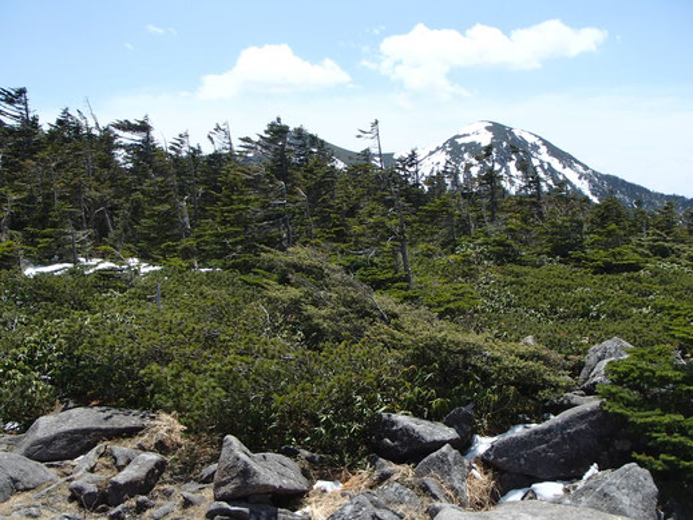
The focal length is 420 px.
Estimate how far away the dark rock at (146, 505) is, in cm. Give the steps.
Opposite edges: (135, 504), (155, 504)
True span ≈ 25.3 cm
Span in the image = 155 - 135 = 20 px
Depth = focal length × true span / span in the image = 420 × 25.3 / 20 = 531.3 cm
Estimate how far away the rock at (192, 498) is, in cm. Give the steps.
Opposite edges: (181, 498), (204, 498)
True span ≈ 27.9 cm
Span in the image = 204 - 181 = 23 px
Depth = focal length × true span / span in the image = 420 × 27.9 / 23 = 509.5 cm
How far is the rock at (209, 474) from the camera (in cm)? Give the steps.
Opposite edges: (212, 463), (204, 484)
True span ≈ 30.6 cm
Span in the image = √((212 - 204)² + (484 - 463)²) = 22 px
Depth = focal length × true span / span in the image = 420 × 30.6 / 22 = 584.2 cm
